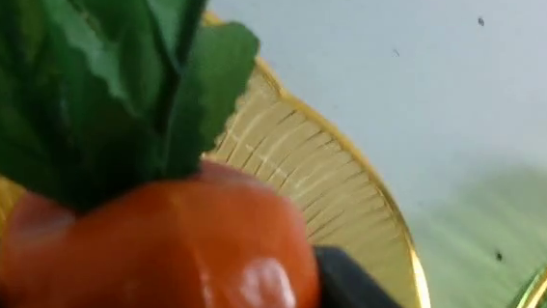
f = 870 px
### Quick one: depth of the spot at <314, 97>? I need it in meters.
The spot at <314, 97> sits about 0.316 m away.

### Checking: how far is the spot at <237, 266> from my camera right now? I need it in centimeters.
Somewhere near 8.6 cm.

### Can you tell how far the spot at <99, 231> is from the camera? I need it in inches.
Somewhere near 3.4 in.

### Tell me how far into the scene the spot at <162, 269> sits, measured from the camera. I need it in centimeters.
The camera is 8.4 cm from the spot at <162, 269>.

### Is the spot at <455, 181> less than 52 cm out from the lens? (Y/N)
Y

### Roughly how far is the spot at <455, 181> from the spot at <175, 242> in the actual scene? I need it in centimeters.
Around 27.1 cm.

